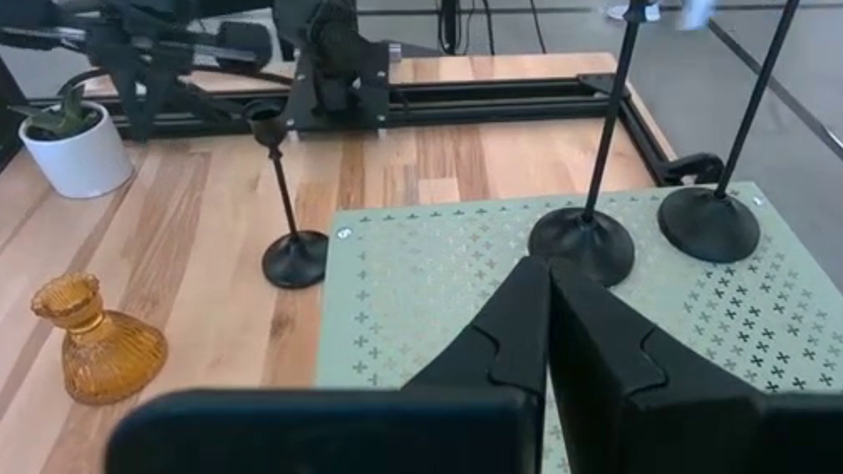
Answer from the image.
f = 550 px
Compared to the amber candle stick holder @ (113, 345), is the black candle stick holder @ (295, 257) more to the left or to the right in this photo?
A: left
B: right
B
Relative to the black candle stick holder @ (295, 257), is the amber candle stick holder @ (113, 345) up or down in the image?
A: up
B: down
B
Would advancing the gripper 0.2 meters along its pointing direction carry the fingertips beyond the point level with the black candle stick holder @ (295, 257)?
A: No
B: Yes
A
